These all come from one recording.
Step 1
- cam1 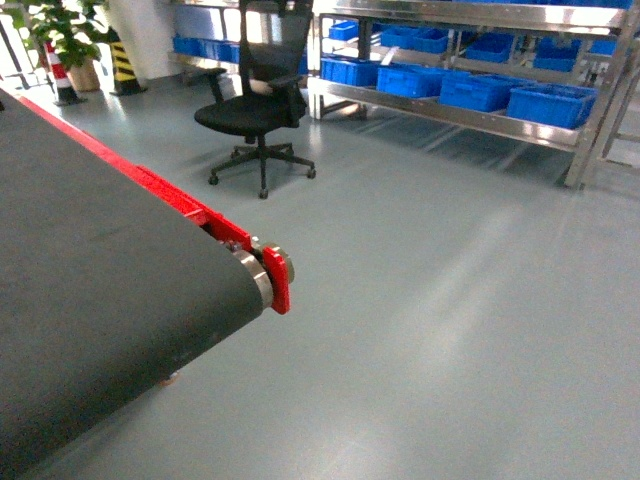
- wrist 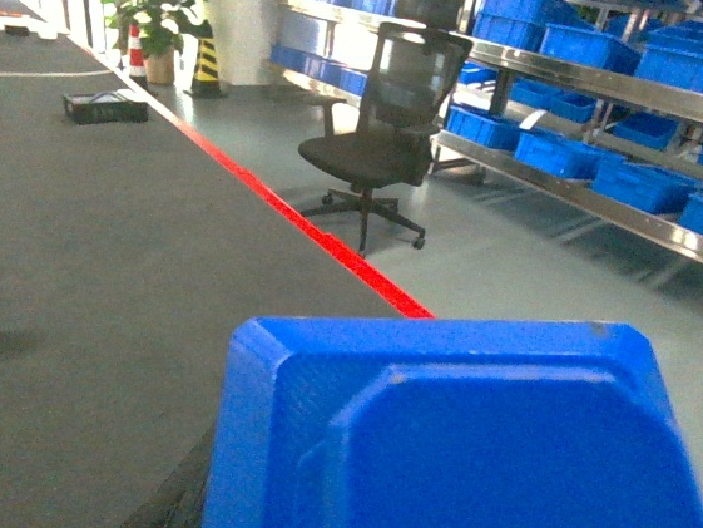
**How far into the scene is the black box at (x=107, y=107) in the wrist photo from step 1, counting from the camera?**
about 1030 mm

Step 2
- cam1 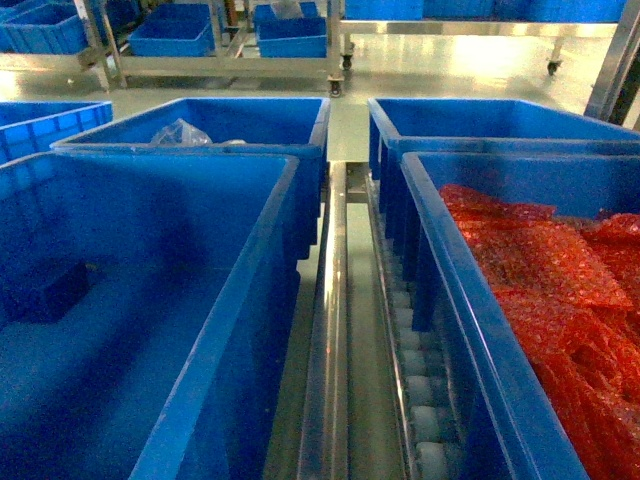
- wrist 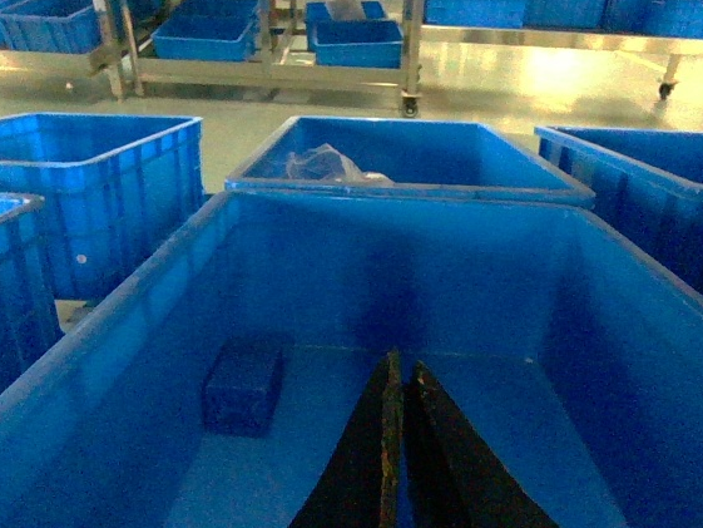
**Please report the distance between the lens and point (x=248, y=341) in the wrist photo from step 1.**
about 69 mm

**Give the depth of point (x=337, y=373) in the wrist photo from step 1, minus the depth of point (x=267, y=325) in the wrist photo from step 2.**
-432 mm

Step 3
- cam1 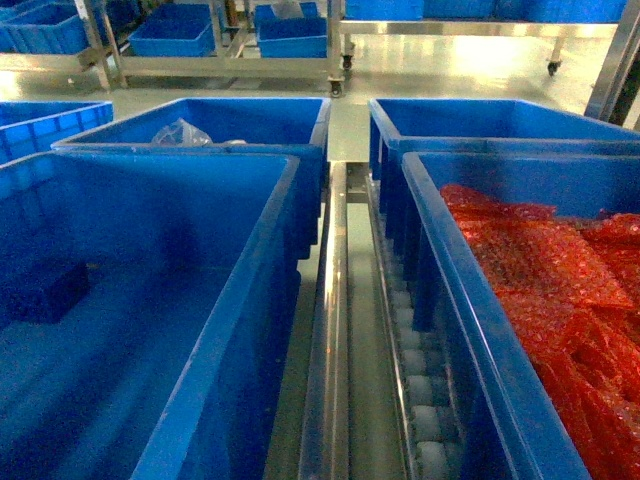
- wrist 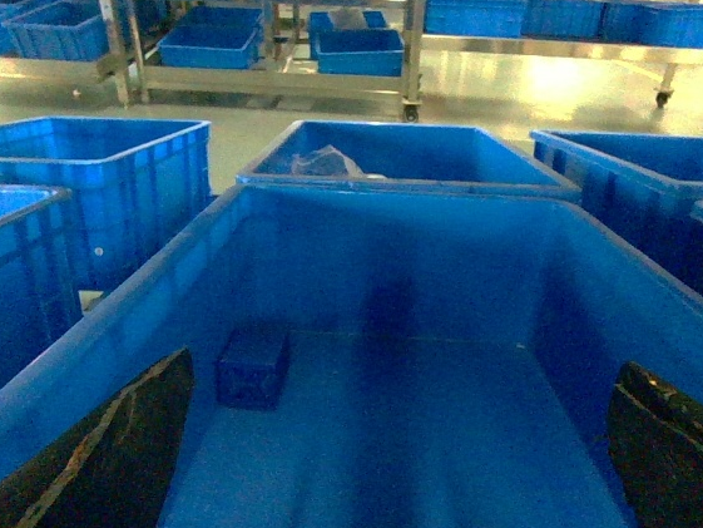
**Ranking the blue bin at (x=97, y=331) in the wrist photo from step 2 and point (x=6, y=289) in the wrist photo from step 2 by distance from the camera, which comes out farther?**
point (x=6, y=289) in the wrist photo from step 2

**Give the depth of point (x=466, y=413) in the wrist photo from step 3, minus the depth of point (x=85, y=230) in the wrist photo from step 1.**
-247 mm

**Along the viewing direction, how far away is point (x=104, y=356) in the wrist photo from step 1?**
about 471 mm

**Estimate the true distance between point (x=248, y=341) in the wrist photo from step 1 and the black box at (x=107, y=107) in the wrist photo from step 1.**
about 1125 mm

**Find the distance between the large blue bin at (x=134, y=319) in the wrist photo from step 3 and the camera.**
about 259 mm

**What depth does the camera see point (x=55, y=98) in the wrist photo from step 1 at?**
about 1133 mm

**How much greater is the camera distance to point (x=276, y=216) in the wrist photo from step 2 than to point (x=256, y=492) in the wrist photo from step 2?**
about 113 mm

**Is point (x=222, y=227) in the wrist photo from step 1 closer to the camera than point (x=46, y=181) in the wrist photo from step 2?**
no

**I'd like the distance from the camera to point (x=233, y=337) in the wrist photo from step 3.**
about 439 mm

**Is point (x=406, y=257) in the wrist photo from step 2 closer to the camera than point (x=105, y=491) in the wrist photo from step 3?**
no

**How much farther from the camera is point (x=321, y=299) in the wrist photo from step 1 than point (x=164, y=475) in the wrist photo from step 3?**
519 mm

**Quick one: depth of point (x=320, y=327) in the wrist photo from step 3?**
about 528 mm

